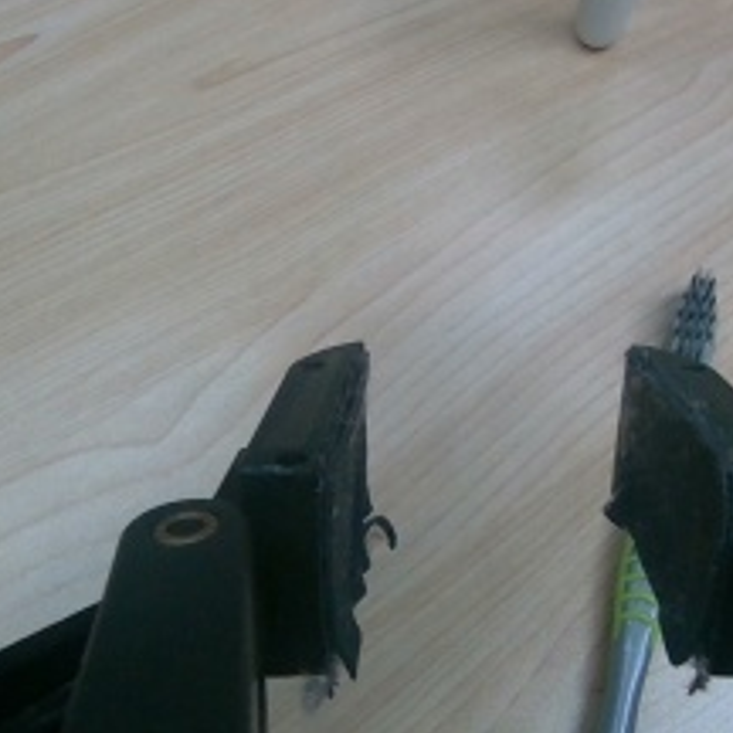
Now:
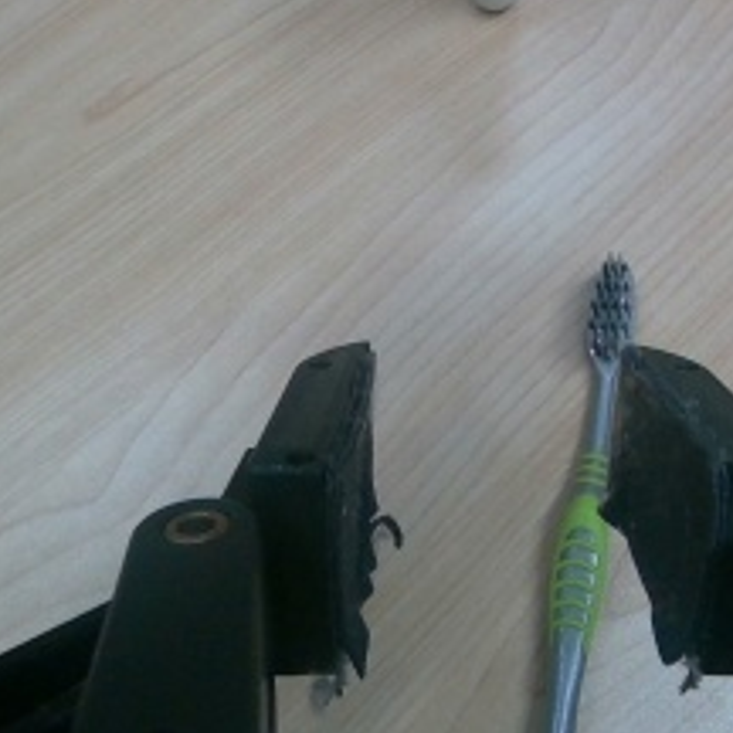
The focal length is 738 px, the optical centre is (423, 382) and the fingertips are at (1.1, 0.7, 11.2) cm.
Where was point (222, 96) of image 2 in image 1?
[329, 85]
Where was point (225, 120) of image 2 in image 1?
[330, 106]
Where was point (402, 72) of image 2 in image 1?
[503, 89]
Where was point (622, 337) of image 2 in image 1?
[706, 348]
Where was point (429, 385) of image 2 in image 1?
[506, 374]
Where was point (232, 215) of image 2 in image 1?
[327, 192]
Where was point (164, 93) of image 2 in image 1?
[274, 74]
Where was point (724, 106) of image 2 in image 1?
out of view
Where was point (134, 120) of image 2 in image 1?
[241, 94]
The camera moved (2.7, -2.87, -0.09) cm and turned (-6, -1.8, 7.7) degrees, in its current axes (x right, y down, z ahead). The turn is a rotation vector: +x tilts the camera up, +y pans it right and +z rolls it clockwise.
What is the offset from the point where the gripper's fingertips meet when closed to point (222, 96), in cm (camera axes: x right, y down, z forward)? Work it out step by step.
Match in image 1: (329, 85)
Lens distortion: small
With the camera's turn undone = (329, 85) rotated by (6, 1.8, -7.7) degrees = (302, 7)
Parallax in y = 7 - 96 = -89 px
Pixels from centre = 7 - 382 = -375 px
Depth = (focal length * move down - pixels from centre * move ahead) / parallax = (738 * (-2.87) - (-375) * (-0.09)) / (-89) = (-2118.06 - 33.75) / (-89) = -2151.81 / (-89) = 24.2 cm
Right of the camera = (x - centre x) * depth / focal length = (222 - 423) * 24.2 / 738 = -6.6 cm
Down from the camera = (y - centre y) * depth / focal length = (96 - 382) * 24.2 / 738 = -9.4 cm
Offset = (right, down, depth) - fingertips = (-6.6, -9.4, 24.2) - (1.1, 0.7, 11.2) = (-7.7, -10.1, 13.0) cm
Between the fingers? no
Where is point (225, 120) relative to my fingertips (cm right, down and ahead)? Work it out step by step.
Match in image 1: (330, 106)
Lens distortion: small
With the camera's turn undone = (330, 106) rotated by (6, 1.8, -7.7) degrees = (307, 30)
Parallax in y = 30 - 120 = -90 px
Pixels from centre = 30 - 382 = -352 px
Depth = (focal length * move down - pixels from centre * move ahead) / parallax = (738 * (-2.87) - (-352) * (-0.09)) / (-90) = (-2118.06 - 31.68) / (-90) = -2149.74 / (-90) = 23.9 cm
Right of the camera = (x - centre x) * depth / focal length = (225 - 423) * 23.9 / 738 = -6.4 cm
Down from the camera = (y - centre y) * depth / focal length = (120 - 382) * 23.9 / 738 = -8.5 cm
Offset = (right, down, depth) - fingertips = (-6.4, -8.5, 23.9) - (1.1, 0.7, 11.2) = (-7.5, -9.2, 12.7) cm
Between the fingers? no
